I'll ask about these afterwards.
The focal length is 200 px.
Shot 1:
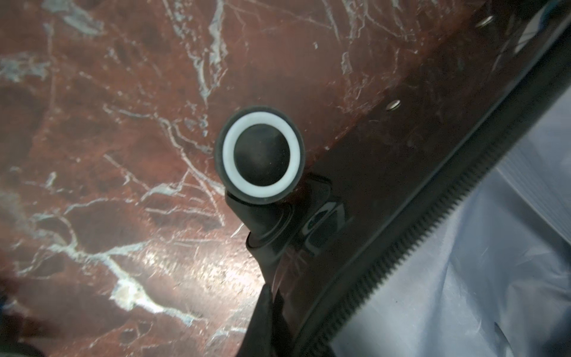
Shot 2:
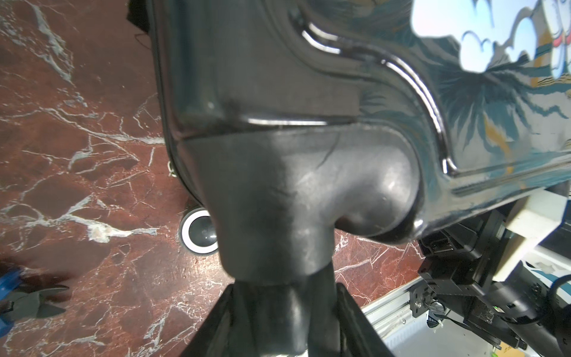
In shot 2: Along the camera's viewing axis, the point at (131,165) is 23.2 centimetres out.
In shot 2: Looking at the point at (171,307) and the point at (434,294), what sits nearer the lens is the point at (171,307).
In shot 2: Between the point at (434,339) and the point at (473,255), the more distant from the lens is the point at (434,339).
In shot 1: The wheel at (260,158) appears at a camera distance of 11.4 centimetres.
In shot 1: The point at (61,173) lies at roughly 13.3 centimetres from the camera.
